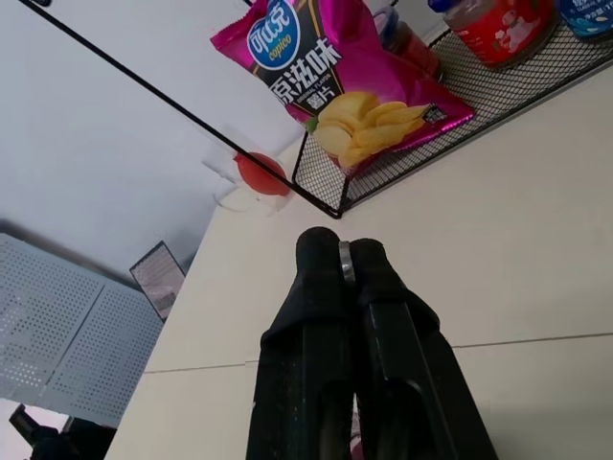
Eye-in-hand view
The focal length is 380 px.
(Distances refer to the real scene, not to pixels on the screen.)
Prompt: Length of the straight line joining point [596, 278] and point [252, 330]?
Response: Point [596, 278] and point [252, 330] are 13.2 in apart.

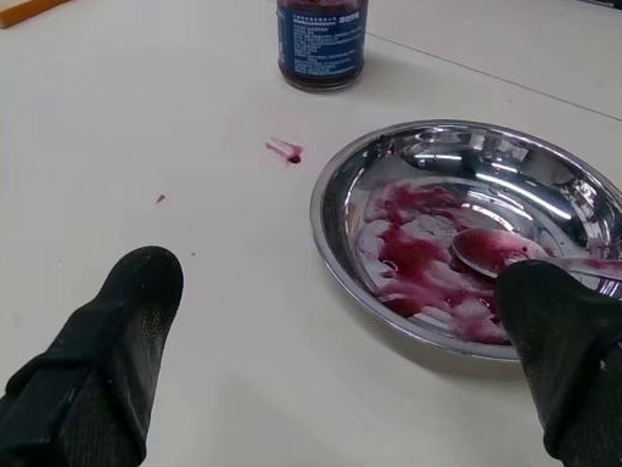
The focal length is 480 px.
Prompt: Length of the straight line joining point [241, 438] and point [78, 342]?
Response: Point [241, 438] and point [78, 342] are 4.6 in apart.

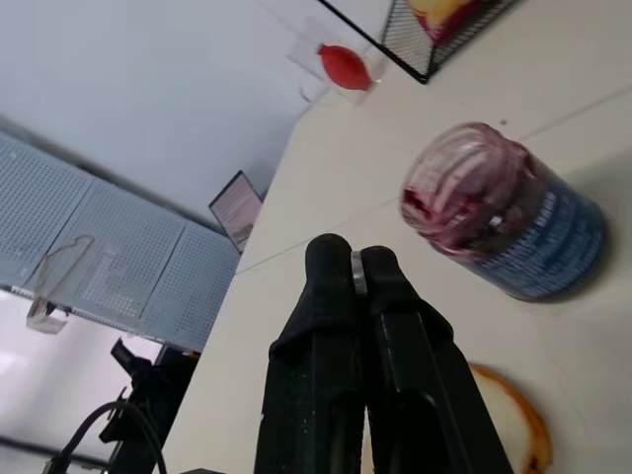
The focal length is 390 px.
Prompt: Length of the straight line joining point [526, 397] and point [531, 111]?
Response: Point [526, 397] and point [531, 111] are 7.4 in apart.

